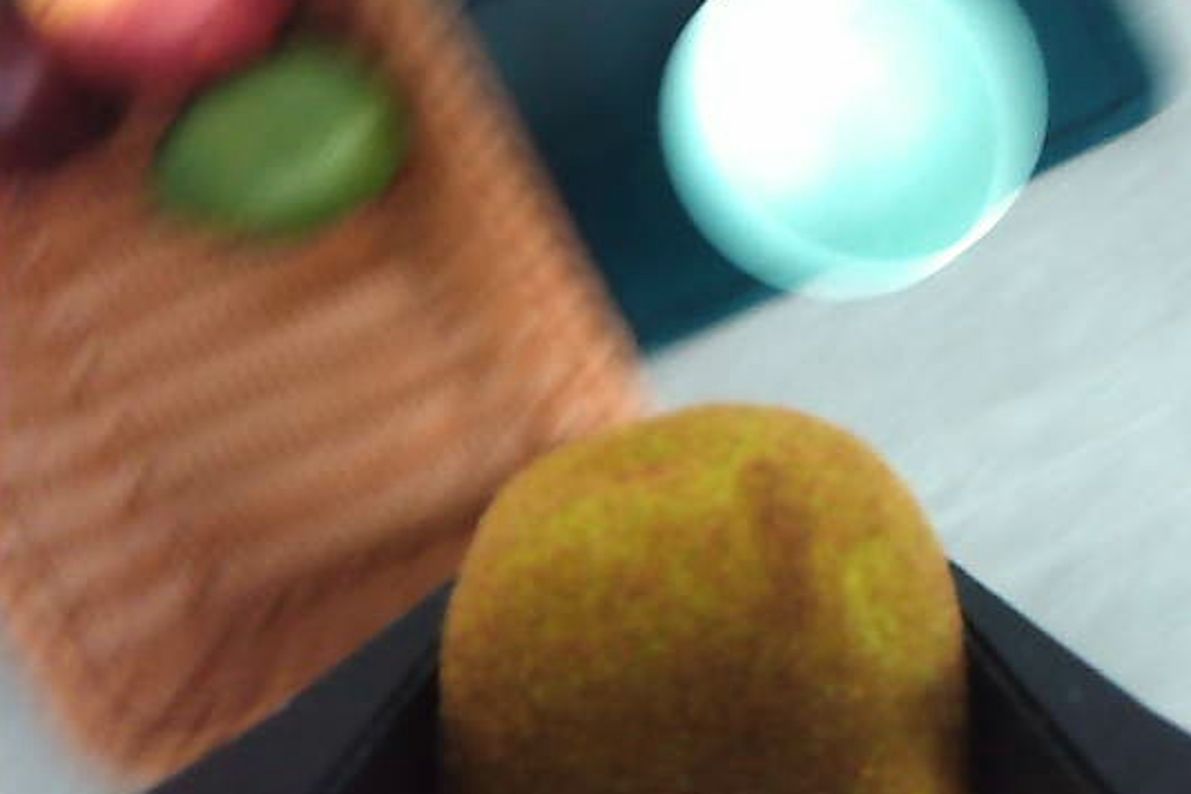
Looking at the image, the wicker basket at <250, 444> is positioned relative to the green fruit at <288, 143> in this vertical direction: down.
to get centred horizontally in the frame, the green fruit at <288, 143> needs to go right.
